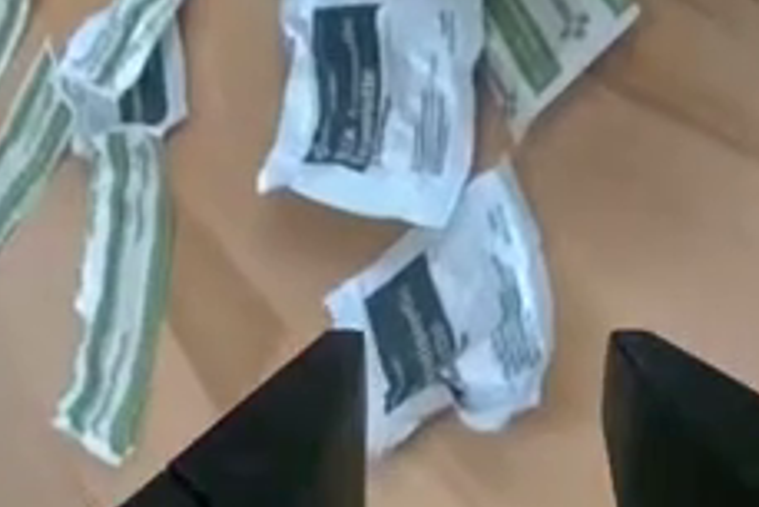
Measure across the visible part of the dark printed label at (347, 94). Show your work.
Actual span ≈ 3.3 cm
Opposite edges: (344, 163), (352, 7)
Span in the image = √((352 - 344)² + (163 - 7)²) = 156 px
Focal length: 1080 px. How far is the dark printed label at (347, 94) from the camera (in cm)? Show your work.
Depth = focal length · actual span / span in the image = 1080 · 3.3 / 156 = 22.8 cm
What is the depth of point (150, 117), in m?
0.281
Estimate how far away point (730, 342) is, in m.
0.166
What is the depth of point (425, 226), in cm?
21.2
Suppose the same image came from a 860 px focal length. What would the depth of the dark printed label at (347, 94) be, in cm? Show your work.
Depth = focal length · actual span / span in the image = 860 · 3.3 / 156 = 18.2 cm
